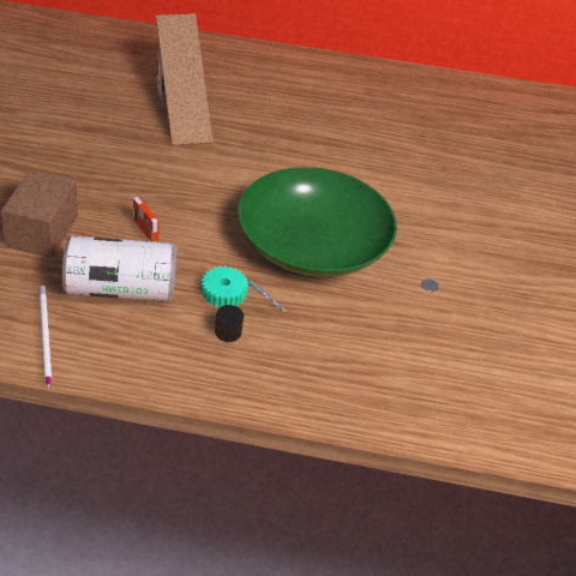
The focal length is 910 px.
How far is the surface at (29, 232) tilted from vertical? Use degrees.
0°

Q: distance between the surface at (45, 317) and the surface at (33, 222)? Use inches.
4.6 inches

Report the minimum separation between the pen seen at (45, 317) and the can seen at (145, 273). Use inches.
0.9 inches

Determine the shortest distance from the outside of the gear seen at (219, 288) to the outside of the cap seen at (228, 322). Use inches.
0.8 inches

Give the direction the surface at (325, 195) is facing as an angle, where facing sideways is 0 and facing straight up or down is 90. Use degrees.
50°

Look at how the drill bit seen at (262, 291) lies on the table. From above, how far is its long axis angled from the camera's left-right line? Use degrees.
44°

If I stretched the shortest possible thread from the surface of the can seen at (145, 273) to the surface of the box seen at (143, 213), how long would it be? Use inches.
1.8 inches

